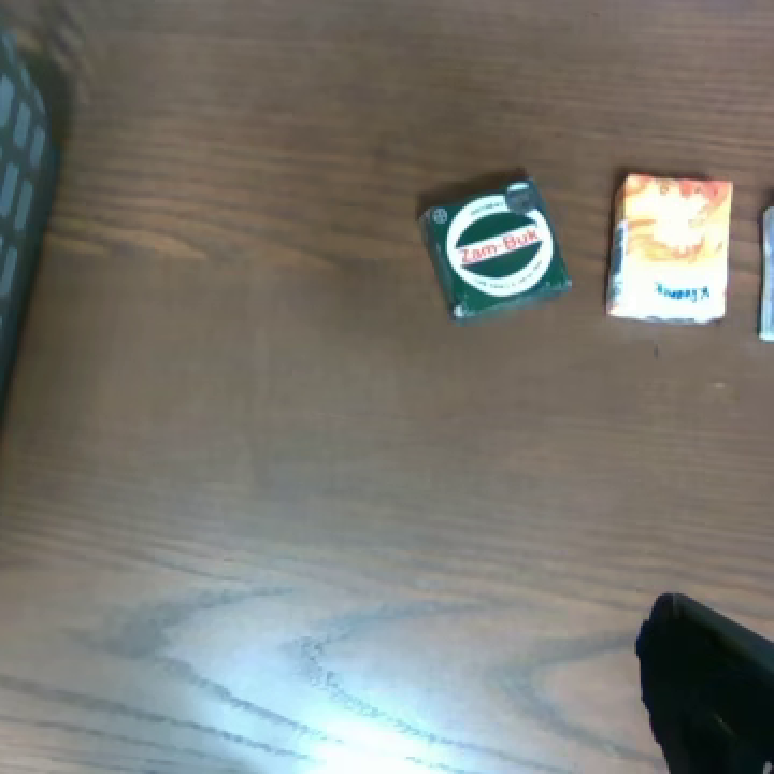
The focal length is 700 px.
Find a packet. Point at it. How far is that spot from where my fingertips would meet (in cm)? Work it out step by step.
Where the fingertips would meet: pixel (290, 635), depth ≈ 9.5 cm
Packet: pixel (667, 287), depth ≈ 36.1 cm
Forward = object depth − fingertip depth = 36.1 − 9.5 = 26.6 cm
Right of the fingertips ≈ 19.4 cm
Down from the fingertips ≈ -8.7 cm
Straight-line distance = √(forward² + right² + down²) = √(26.6² + 19.4² + (-8.7)²) = 34.1 cm
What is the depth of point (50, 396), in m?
0.405
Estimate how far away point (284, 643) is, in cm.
37.9
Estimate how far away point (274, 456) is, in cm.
39.2
